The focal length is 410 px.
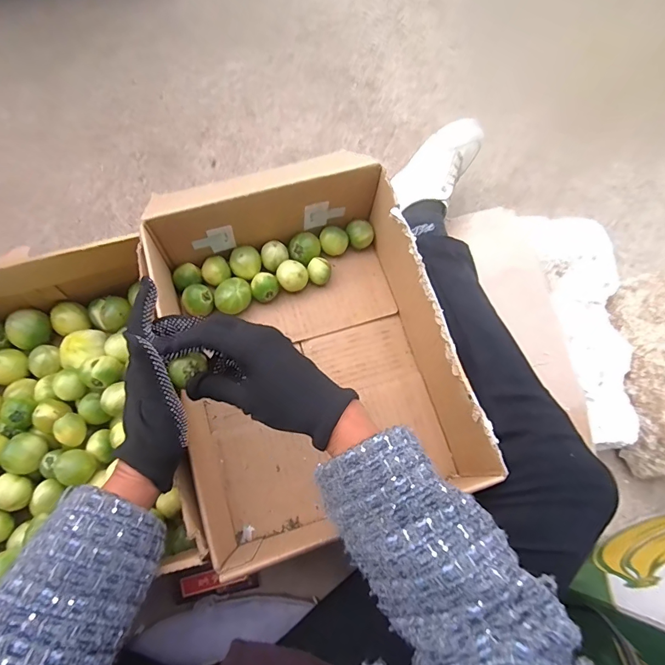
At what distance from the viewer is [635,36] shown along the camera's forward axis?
2.886ft

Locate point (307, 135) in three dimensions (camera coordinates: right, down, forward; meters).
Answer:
(-0.044, -0.327, 0.727)

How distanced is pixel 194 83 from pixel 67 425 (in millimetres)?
621

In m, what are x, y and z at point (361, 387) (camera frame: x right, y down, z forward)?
(0.033, 0.068, 0.495)

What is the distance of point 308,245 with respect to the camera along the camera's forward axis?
20.67 inches

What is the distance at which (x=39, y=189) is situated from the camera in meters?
0.647

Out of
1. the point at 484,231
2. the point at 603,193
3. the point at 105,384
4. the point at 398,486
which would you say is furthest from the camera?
the point at 603,193

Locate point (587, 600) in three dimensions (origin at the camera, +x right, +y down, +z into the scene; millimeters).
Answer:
(269, 285, 429)

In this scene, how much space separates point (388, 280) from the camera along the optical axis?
1.774 feet

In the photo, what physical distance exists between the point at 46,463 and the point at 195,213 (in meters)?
0.299

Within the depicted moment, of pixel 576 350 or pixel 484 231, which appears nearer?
pixel 576 350

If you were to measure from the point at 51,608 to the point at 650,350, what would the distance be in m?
0.697

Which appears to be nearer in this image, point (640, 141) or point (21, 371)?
point (21, 371)

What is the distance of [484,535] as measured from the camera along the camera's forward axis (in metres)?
0.286

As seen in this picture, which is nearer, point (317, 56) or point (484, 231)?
point (484, 231)

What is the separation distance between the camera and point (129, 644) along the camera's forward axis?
43.0cm

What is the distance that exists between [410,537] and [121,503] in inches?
8.15

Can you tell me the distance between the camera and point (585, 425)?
0.512 metres

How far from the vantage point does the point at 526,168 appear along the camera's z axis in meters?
0.749

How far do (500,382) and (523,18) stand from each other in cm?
79.9

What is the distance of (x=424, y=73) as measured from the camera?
0.789 metres

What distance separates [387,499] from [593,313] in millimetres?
448

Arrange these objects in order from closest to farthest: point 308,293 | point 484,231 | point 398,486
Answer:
point 398,486 → point 308,293 → point 484,231
